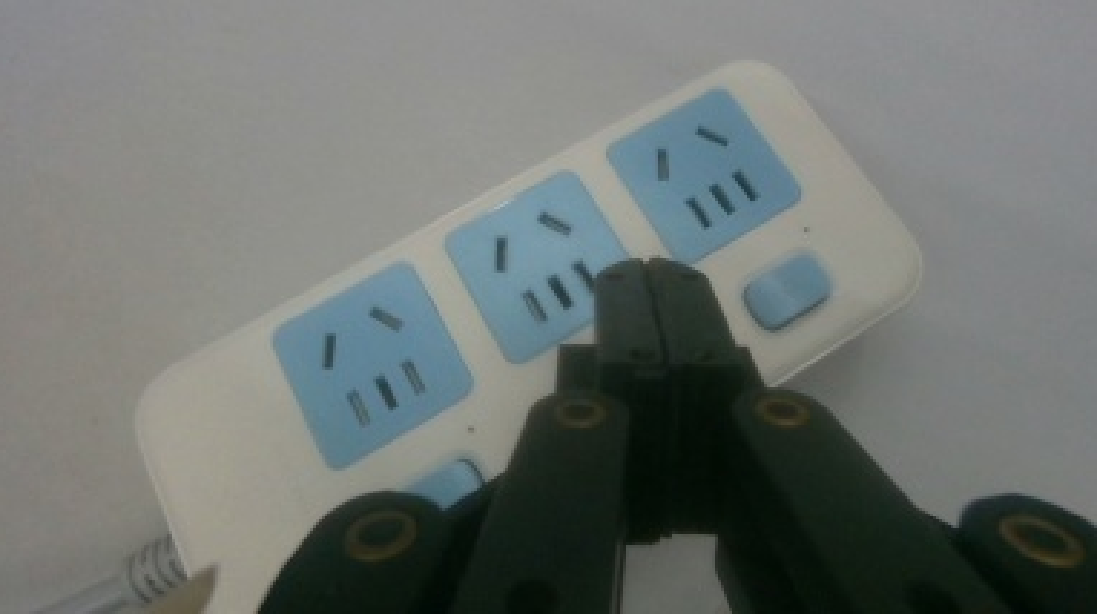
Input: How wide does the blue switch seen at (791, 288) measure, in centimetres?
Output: 1.1 centimetres.
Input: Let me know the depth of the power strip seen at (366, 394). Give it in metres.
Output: 0.129 metres.
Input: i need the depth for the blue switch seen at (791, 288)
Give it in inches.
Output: 5.2 inches.
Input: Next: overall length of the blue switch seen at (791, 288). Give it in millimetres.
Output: 18 millimetres.
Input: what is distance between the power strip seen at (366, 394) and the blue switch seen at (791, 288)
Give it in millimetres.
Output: 92 millimetres.
